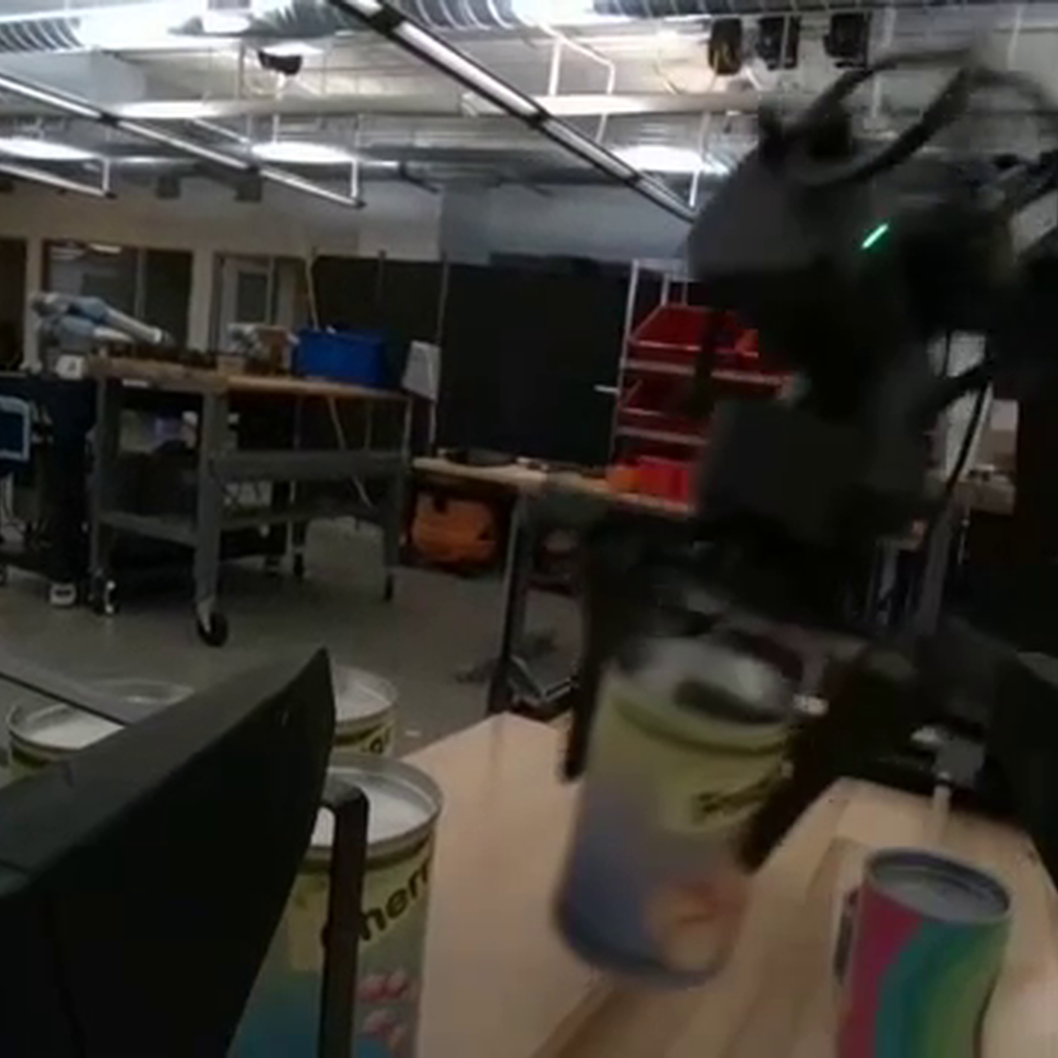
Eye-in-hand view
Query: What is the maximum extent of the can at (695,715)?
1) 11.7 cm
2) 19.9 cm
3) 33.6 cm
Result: 1
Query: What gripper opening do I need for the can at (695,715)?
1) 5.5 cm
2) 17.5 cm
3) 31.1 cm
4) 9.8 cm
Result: 1
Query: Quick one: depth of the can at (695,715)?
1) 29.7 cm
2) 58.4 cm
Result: 1
